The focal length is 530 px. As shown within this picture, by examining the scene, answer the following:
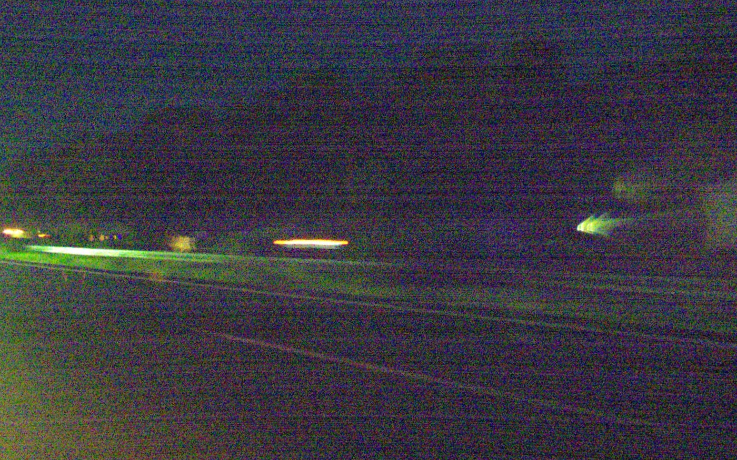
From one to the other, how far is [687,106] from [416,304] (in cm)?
2710

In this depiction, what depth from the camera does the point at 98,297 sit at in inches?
462

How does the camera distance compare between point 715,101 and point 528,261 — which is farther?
point 715,101

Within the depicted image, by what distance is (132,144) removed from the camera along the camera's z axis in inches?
2774

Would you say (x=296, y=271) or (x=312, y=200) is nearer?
(x=296, y=271)

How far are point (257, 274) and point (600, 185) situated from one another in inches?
970

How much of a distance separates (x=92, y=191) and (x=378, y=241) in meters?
75.8

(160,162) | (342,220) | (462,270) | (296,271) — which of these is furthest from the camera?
(160,162)

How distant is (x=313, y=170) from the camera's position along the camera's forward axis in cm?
4649

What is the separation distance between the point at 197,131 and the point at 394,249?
52.0 m

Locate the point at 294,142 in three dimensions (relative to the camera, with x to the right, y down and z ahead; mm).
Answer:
(-7475, -8610, 52351)

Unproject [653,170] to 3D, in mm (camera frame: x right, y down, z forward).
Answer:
(15748, -3253, 30360)

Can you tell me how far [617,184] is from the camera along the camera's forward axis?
30864 millimetres

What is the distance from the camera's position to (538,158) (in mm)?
34492

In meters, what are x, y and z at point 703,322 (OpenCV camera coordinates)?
(5.12, 1.38, 8.48)

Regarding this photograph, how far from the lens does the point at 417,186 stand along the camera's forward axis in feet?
131

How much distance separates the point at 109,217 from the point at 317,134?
4052cm

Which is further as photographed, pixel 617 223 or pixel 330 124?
pixel 330 124

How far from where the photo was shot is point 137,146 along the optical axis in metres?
70.8

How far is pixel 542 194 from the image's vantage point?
36.6 m

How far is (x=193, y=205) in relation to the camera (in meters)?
58.0

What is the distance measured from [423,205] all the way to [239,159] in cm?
2378

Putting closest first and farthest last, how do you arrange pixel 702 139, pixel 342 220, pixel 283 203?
pixel 702 139 < pixel 342 220 < pixel 283 203
